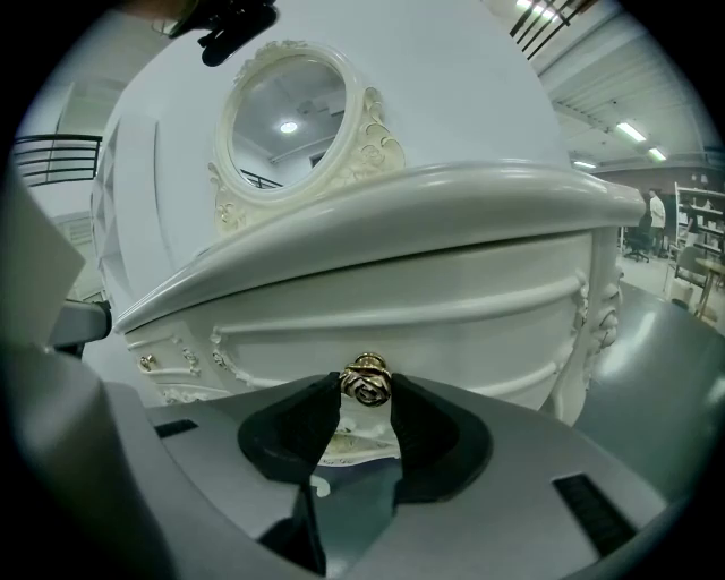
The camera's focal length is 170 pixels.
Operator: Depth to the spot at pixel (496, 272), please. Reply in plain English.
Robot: Along the camera's viewing axis, the spot at pixel (496, 272) is 72 millimeters out.
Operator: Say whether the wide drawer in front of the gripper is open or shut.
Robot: The wide drawer is shut.
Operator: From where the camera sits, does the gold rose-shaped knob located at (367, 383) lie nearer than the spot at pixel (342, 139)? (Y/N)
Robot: Y.
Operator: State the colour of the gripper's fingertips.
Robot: Black
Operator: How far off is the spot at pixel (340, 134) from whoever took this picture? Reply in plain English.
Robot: From the viewpoint of this photo, the spot at pixel (340, 134) is 361 millimeters away.
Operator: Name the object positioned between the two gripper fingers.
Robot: A rose-shaped drawer knob
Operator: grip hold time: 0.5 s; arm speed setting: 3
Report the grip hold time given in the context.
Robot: The grip hold time is 0.5 s.
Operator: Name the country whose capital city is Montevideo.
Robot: Montevideo is the capital of Uruguay.
